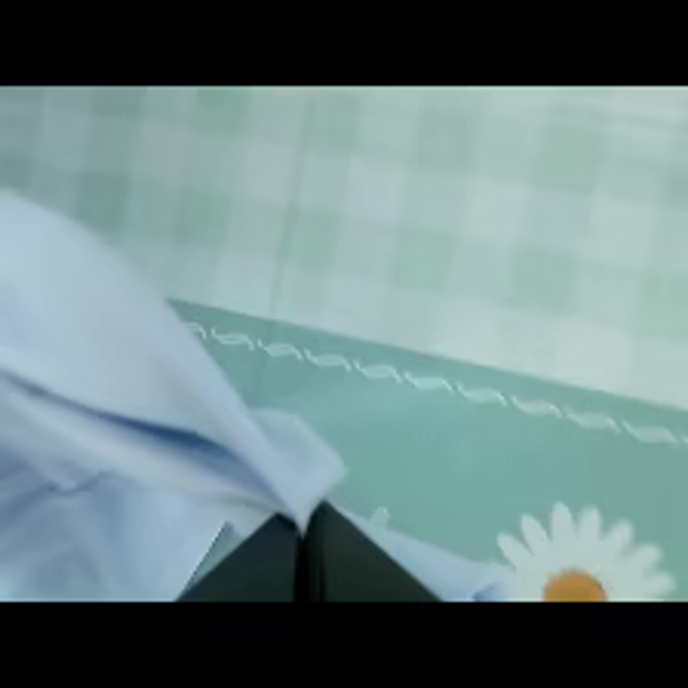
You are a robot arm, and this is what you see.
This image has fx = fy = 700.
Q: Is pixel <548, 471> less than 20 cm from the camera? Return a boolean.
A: False
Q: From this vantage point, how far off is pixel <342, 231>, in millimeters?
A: Looks like 482 mm.
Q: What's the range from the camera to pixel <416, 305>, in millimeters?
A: About 472 mm.
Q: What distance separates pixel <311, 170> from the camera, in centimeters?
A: 48.6 cm or so.
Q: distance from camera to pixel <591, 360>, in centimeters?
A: Close to 44.9 cm.
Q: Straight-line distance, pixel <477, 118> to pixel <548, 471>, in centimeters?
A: approx 23.6 cm
